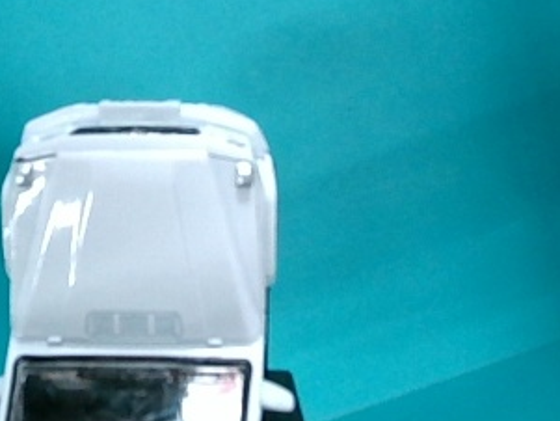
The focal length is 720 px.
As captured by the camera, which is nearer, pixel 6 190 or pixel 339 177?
pixel 6 190

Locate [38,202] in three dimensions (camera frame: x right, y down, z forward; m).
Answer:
(-0.041, -0.001, 0.120)

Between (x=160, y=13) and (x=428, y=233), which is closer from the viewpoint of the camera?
(x=160, y=13)

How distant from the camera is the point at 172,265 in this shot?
123 millimetres

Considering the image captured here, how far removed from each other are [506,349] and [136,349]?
0.230 metres

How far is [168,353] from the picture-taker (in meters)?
0.125

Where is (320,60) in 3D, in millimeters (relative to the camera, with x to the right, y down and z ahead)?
(14, -52, 249)

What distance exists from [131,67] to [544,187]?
0.163 meters

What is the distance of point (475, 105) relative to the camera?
0.873 ft

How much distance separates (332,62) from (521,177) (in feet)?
0.291

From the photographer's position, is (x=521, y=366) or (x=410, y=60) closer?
(x=410, y=60)

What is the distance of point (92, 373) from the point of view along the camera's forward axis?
0.400 feet

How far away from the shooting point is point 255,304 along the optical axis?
0.127m

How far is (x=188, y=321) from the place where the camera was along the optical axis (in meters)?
0.125

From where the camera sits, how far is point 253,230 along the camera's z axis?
4.92 inches

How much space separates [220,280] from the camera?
124 millimetres

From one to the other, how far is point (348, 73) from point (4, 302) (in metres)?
0.144

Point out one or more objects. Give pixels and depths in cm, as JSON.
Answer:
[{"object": "jeep", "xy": [138, 254], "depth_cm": 12.2}]
